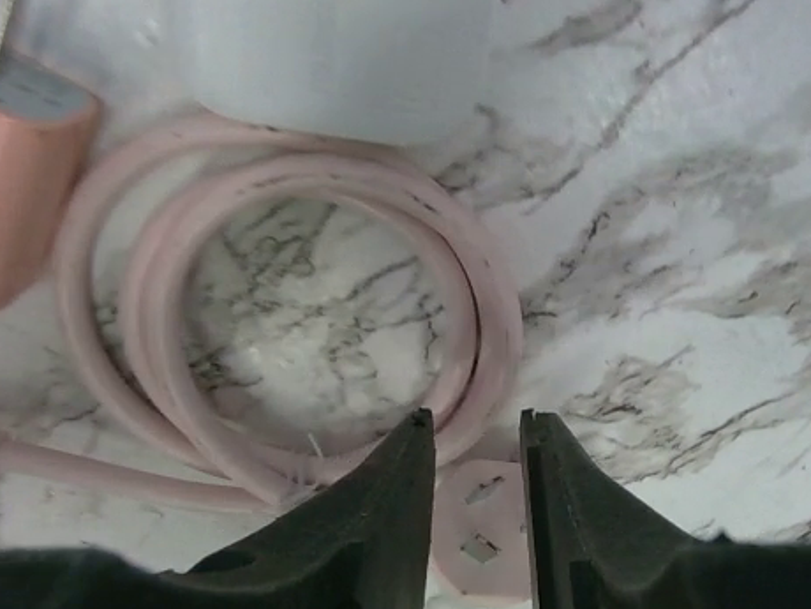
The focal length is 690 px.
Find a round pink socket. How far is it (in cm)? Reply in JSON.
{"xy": [480, 542], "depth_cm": 18.4}
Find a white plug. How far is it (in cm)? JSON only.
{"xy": [319, 22], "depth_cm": 11.9}
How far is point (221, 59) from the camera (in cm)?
12.0
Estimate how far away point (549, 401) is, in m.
0.18
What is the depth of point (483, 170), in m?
0.15
